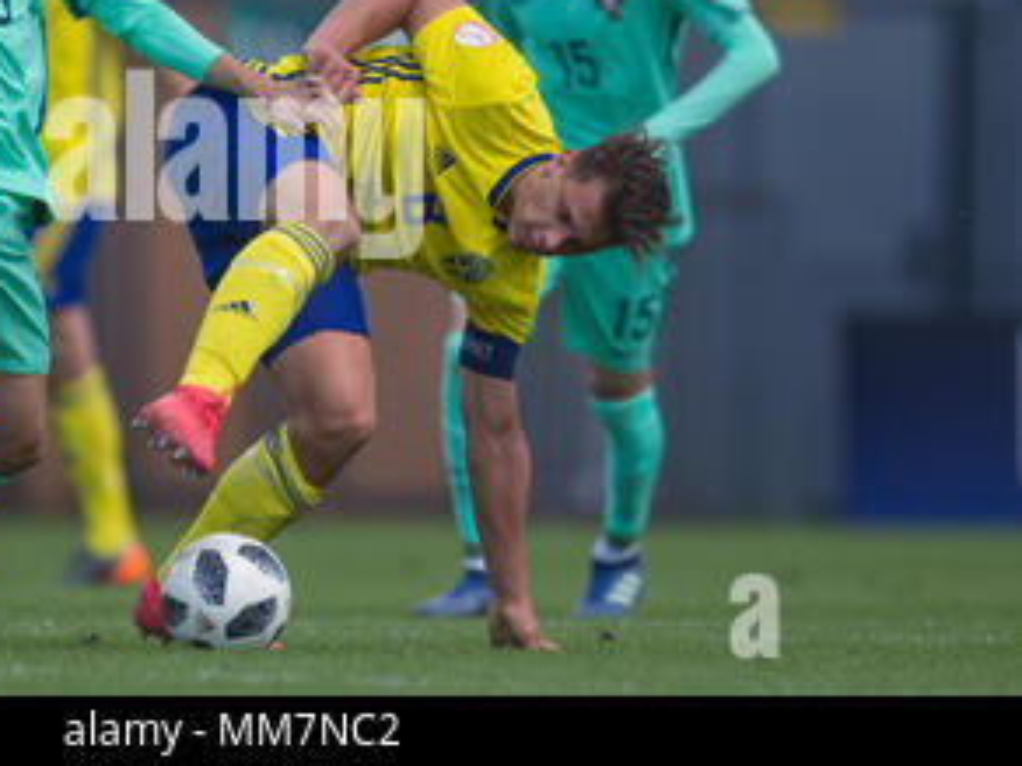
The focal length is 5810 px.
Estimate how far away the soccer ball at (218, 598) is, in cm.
1391.4
